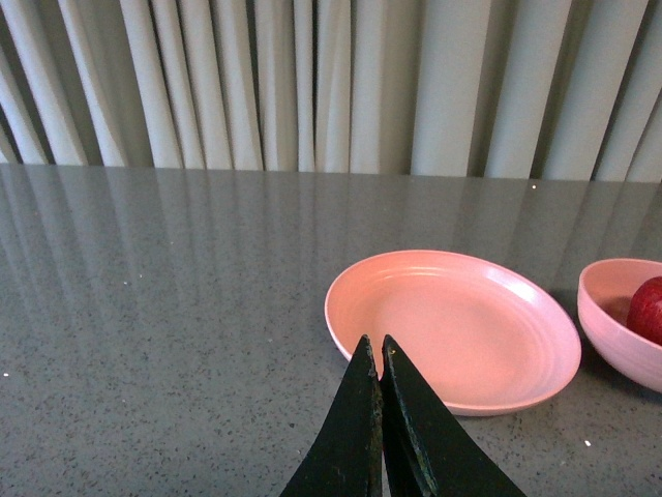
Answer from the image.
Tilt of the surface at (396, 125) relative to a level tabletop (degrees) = 87
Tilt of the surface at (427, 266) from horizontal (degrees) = 44
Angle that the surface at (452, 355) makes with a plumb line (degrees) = 89
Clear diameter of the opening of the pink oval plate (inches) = 7.3
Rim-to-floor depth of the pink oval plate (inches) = 0.9
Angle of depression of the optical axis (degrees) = 28
